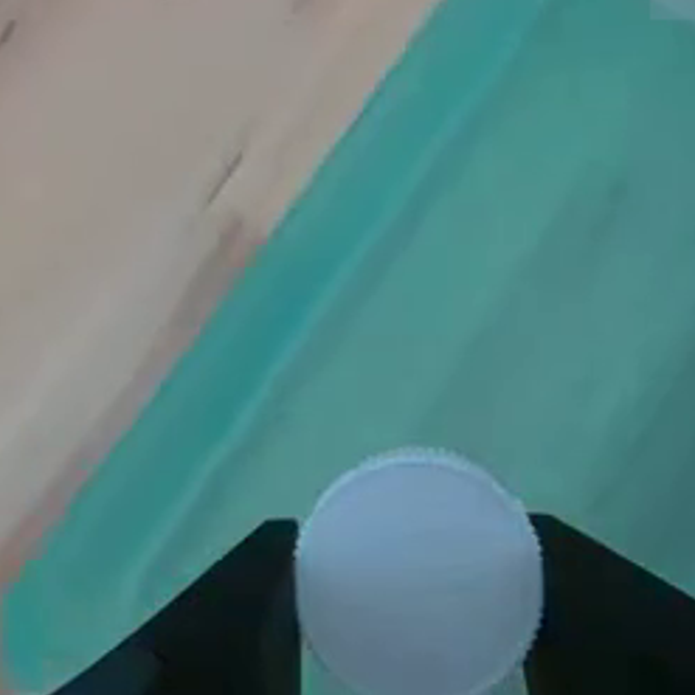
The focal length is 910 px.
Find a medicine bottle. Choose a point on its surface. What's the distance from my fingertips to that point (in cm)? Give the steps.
Where the fingertips would meet: at (405, 560), depth ≈ 11.0 cm
Medicine bottle: at (417, 578), depth ≈ 9.1 cm
Forward = object depth − fingertip depth = 9.1 − 11.0 = -1.9 cm
Right of the fingertips ≈ 0.0 cm
Down from the fingertips ≈ -0.1 cm
Total distance = √(forward² + right² + down²) = √((-1.9)² + 0.0² + (-0.1)²) = 1.9 cm
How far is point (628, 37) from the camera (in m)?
0.27
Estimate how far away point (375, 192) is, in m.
0.26
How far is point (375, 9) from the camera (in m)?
0.27
